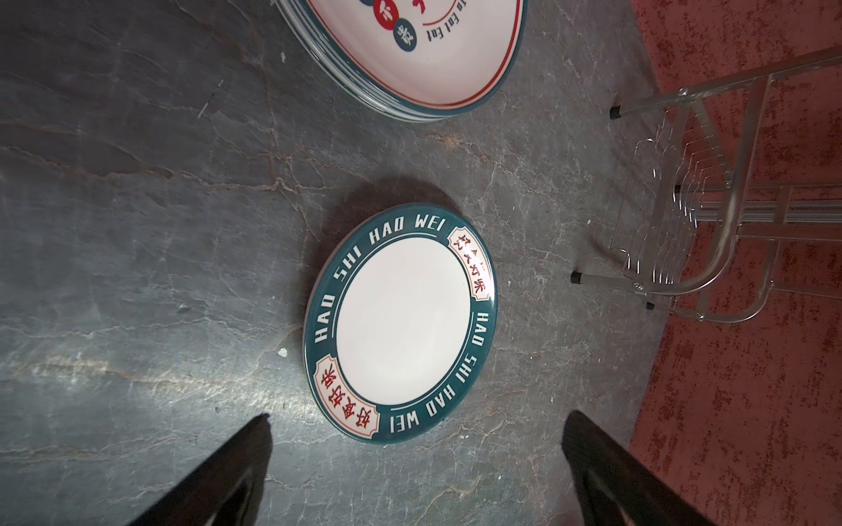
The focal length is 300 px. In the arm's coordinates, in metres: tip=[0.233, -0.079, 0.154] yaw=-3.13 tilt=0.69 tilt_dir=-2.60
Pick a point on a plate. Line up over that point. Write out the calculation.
Plate: at (401, 307)
Where the gripper would land: (312, 322)
Gap right in the image ≈ 0.080 m
Gap up in the image ≈ -0.010 m, after correcting for the viewing angle (in raw pixels, the point is above the landing spot)
Image right, in the arm's axes = (cos(yaw), sin(yaw)) = (cos(-3.13), sin(-3.13)) = (-1.000, -0.012)
Image up, in the arm's axes = (-sin(yaw), cos(yaw)) = (0.012, -1.000)
Move = gap right × image right + gap up × image up = 0.080 × (-1.000, -0.012) + (-0.010) × (0.012, -1.000) = (-0.080, 0.009) m
New position = tip + move = (0.233, -0.079) + (-0.080, 0.009) = (0.153, -0.070) m
Distance to move = √((-0.080)² + 0.009²) = 0.081 m
Lined up already (within 0.02 m)? 0.081 ≥ 0.02, so no
